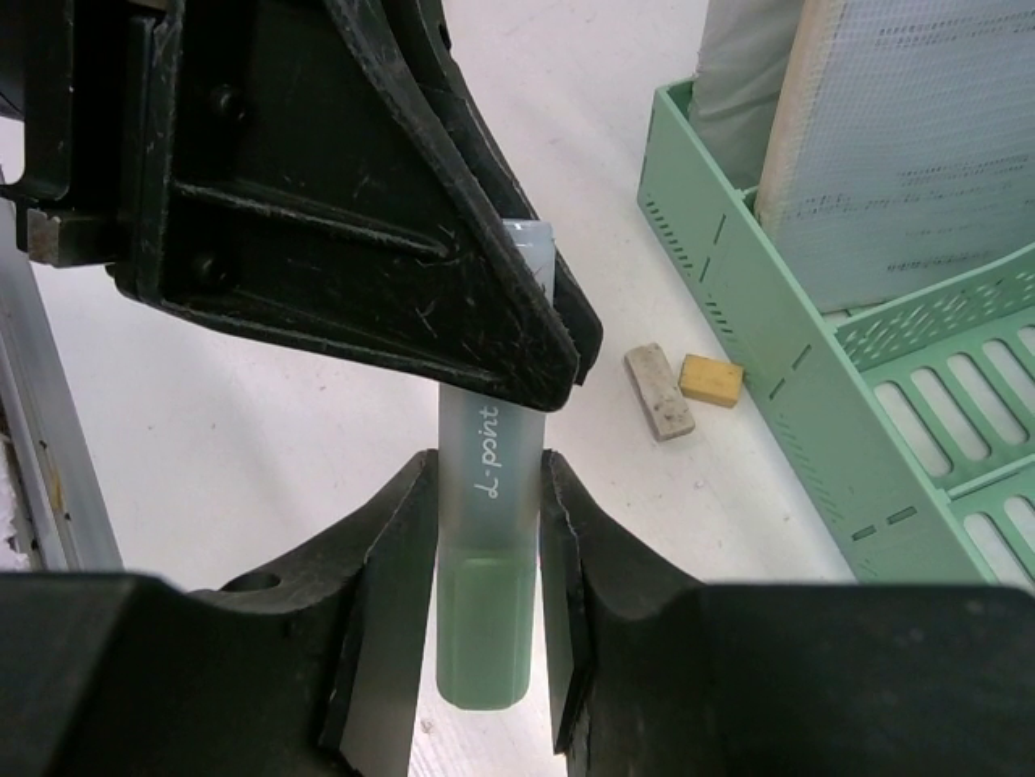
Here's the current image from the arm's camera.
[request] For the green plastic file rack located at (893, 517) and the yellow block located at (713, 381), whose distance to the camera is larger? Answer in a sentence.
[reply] The yellow block sits farther back.
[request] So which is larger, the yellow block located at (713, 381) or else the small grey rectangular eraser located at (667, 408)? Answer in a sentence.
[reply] my pick is the small grey rectangular eraser
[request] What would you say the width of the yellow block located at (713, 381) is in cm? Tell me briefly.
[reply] About 2.3 centimetres across.
